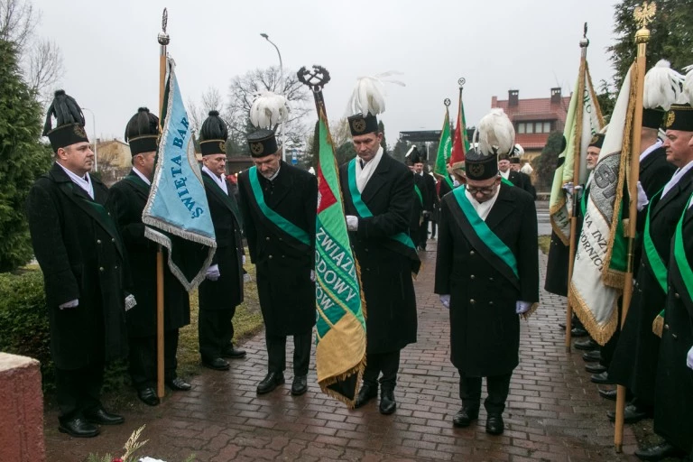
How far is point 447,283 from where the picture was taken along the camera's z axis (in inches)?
180

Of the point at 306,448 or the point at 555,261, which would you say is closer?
the point at 306,448

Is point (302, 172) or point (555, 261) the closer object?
point (302, 172)

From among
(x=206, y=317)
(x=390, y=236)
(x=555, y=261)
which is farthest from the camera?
(x=555, y=261)

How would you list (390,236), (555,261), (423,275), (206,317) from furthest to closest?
(423,275) → (555,261) → (206,317) → (390,236)

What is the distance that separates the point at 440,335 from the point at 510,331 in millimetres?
2947

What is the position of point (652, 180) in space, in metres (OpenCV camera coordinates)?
(2.56, -0.43, 4.80)

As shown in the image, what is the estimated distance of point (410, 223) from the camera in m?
4.73

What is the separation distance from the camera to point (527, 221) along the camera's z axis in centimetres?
430

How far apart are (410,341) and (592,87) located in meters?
3.64

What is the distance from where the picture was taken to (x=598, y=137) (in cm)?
606

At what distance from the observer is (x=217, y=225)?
5.80 metres

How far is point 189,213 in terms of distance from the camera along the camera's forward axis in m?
4.98

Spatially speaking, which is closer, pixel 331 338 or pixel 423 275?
pixel 331 338

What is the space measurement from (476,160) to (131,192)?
2.94m

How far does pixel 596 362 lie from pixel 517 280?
2.41m

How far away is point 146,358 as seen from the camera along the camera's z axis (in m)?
5.08

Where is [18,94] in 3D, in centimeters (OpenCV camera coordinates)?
(-568, -237, 993)

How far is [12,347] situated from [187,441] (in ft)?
5.63

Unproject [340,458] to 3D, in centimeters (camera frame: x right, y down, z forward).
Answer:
(-4, 156, 393)

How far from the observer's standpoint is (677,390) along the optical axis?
11.0 ft

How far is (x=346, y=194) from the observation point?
192 inches

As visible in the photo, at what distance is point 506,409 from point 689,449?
164cm
